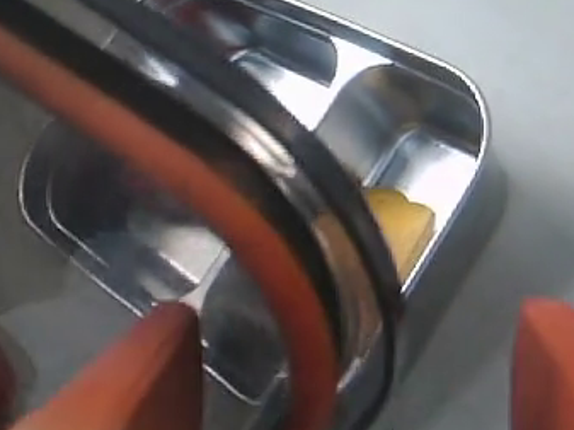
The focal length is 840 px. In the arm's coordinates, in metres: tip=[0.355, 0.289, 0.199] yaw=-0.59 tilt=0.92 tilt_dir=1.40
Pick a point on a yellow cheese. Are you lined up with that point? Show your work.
Yellow cheese: at (402, 224)
Spot straight below the gripper: (363, 362)
Gap right in the picture ≈ -0.081 m, after correcting for the viewing angle (in raw pixels, the point is right of the landing spot)
Gap up in the picture ≈ 0.098 m
Picture right, in the arm's axes = (cos(yaw), sin(yaw)) = (cos(-0.59), sin(-0.59)) = (0.831, -0.556)
Picture up, in the arm's axes = (-sin(yaw), cos(yaw)) = (0.556, 0.831)
Move = gap right * picture right + gap up * picture up = -0.081 * (0.831, -0.556) + 0.098 * (0.556, 0.831) = (-0.013, 0.126) m
Goal = tip + move = (0.355, 0.289) + (-0.013, 0.126) = (0.342, 0.415) m
Length of the move = sqrt((-0.013)^2 + 0.126^2) = 0.127 m
Lined up (within 0.02 m)? 0.127 >= 0.02, so no
